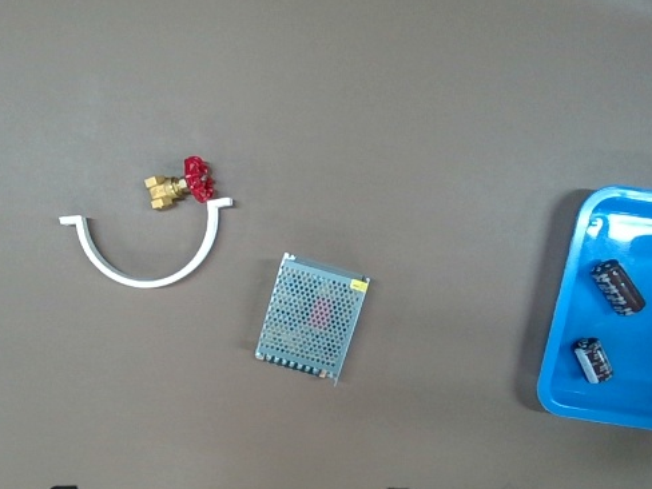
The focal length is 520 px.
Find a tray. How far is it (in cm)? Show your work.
Location: (636, 227)
Opposite edges: (610, 423), (639, 189)
Size in the image = sqrt((639 - 610)^2 + (423 - 189)^2) = 236 px
Actual size ≈ 26.4 cm
Depth = focal length * actual size / size in the image = 520 * 26.4 / 236 = 58.2 cm
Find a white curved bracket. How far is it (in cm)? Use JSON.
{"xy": [71, 221], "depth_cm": 58.9}
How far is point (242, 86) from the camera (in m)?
0.580
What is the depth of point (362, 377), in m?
0.629
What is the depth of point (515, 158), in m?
0.581
